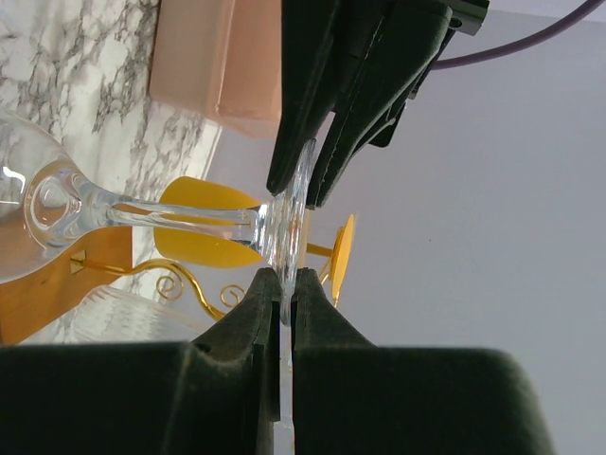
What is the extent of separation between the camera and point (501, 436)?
0.094ft

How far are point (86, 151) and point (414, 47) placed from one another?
45.5cm

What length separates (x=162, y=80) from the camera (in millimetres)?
538

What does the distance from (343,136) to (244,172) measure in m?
0.715

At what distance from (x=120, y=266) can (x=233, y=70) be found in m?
0.327

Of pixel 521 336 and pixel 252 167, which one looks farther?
pixel 252 167

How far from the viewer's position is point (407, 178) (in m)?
0.767

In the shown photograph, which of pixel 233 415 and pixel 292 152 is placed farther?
pixel 292 152

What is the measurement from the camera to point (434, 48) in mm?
134

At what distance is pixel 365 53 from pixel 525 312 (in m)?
0.720

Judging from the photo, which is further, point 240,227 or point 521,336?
point 521,336

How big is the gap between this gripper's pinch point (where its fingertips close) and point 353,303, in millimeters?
604

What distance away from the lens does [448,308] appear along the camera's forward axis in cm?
71.3

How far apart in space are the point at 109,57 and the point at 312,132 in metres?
0.445

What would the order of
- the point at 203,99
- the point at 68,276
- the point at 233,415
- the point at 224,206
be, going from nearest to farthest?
the point at 233,415 < the point at 224,206 < the point at 68,276 < the point at 203,99

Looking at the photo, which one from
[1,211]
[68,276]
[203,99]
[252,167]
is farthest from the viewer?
[252,167]

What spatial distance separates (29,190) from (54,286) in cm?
37.0

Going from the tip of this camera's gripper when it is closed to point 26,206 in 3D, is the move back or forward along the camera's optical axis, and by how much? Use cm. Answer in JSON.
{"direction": "back", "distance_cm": 2.1}

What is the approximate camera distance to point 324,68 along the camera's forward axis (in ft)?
0.454

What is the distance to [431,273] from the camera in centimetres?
72.9

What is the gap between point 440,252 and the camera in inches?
28.87

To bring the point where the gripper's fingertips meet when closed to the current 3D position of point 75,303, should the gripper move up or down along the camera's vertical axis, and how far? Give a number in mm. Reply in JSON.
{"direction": "down", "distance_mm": 75}

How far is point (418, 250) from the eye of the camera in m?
0.739

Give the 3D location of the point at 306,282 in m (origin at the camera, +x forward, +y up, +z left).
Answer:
(0.124, -0.017, 0.000)

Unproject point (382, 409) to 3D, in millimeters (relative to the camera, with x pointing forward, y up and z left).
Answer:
(30, -15, -6)

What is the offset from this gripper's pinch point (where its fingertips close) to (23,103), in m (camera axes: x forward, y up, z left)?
(0.219, 0.145, 0.276)

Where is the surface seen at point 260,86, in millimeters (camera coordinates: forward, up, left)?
(516, 198, 62)
